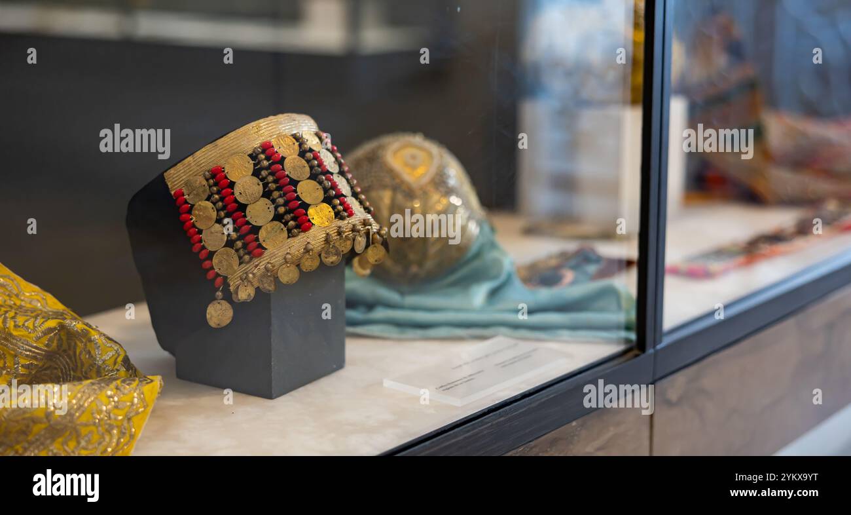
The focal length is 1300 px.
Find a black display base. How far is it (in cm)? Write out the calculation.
Location: (256, 326)
Edges: (127, 229), (329, 372)
Size in the image = √((329 - 127)² + (372 - 229)²) = 247 px
Actual size ≈ 22.6 cm
Depth = focal length × actual size / size in the image = 1300 × 22.6 / 247 = 118.9 cm
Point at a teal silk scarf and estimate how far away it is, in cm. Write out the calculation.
Location: (488, 303)
Edges: (345, 301), (634, 306)
Size in the image = √((634 - 345)² + (306 - 301)²) = 289 px
Actual size ≈ 31.4 cm
Depth = focal length × actual size / size in the image = 1300 × 31.4 / 289 = 141.2 cm
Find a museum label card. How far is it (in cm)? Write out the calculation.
Location: (479, 370)
Edges: (387, 387), (564, 355)
Size in the image = √((564 - 387)² + (387 - 355)²) = 180 px
Actual size ≈ 17.4 cm
Depth = focal length × actual size / size in the image = 1300 × 17.4 / 180 = 125.7 cm
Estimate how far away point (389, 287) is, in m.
1.454
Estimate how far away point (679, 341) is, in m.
1.397
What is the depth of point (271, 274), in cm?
112.1
